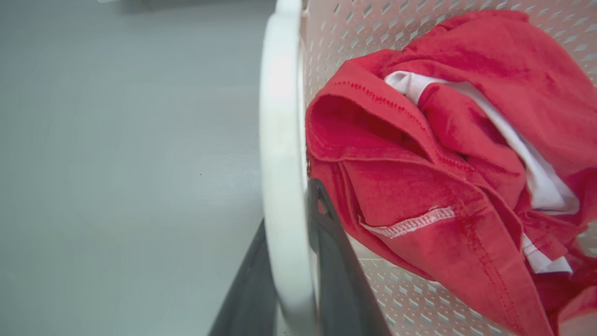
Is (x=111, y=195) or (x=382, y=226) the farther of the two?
(x=111, y=195)

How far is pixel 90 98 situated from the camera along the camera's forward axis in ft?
0.650

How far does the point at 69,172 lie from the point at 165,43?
14.5cm

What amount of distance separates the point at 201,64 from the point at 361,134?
0.164 metres

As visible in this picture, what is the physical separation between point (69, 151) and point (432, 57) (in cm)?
30.1

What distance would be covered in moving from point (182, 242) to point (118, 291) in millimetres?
75

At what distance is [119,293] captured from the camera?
200 millimetres

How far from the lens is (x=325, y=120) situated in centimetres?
12.9

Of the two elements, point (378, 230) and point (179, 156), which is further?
point (179, 156)

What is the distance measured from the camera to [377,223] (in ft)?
0.434

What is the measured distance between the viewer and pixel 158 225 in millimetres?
199

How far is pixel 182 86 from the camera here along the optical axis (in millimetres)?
201

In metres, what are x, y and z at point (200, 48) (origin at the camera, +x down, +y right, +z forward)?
(-0.117, -0.089, 0.203)

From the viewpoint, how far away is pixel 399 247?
135mm

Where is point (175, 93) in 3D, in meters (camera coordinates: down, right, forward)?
(-0.075, -0.110, 0.201)

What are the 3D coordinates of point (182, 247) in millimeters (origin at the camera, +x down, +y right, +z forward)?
(62, -104, 202)

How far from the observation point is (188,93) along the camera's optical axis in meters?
0.202

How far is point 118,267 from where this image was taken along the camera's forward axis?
0.197 meters

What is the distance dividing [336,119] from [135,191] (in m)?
0.183

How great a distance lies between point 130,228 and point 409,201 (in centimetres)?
22.2
